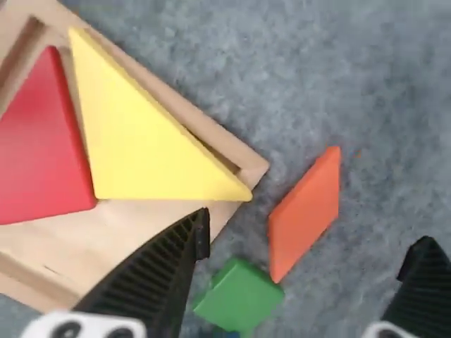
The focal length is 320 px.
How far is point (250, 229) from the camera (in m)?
0.167
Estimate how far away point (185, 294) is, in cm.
10.2
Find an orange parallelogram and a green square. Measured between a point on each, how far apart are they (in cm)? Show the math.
Orange parallelogram: at (304, 210), depth ≈ 15.7 cm
Green square: at (239, 296), depth ≈ 16.7 cm
Gap in the image plane ≈ 5.5 cm
Depth gap = 16.7 - 15.7 = 1.0 cm
Straight-line distance = √(gap in the image plane² + depth gap²) = √(5.5² + 1.0²) = 5.6 cm
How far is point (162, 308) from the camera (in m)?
0.080
